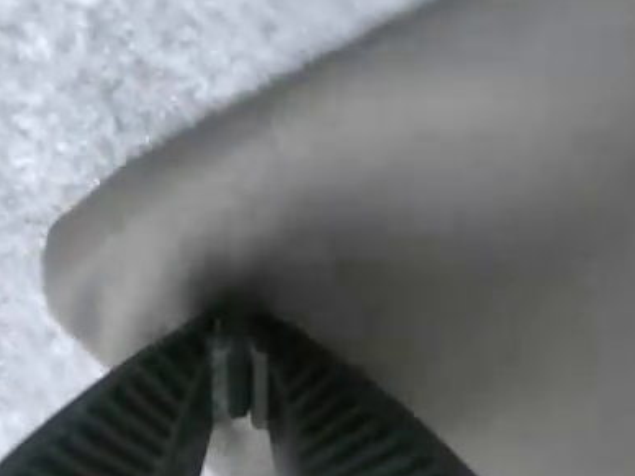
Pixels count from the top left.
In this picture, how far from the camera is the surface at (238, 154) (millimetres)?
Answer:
It's roughly 123 mm from the lens.
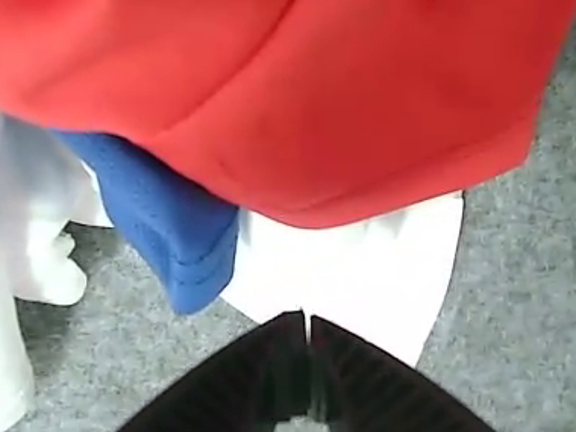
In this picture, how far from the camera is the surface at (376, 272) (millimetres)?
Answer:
It's roughly 182 mm from the lens.
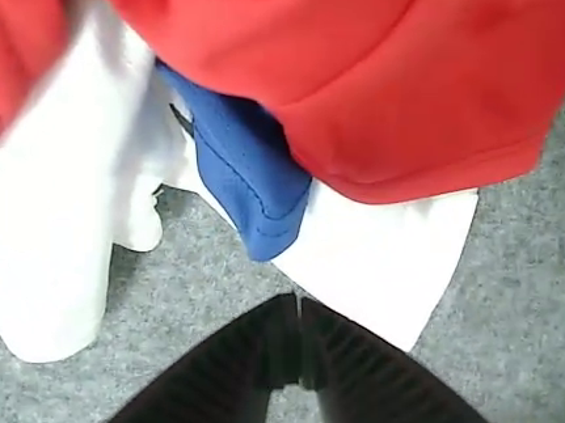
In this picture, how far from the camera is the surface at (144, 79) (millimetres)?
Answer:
It's roughly 130 mm from the lens.
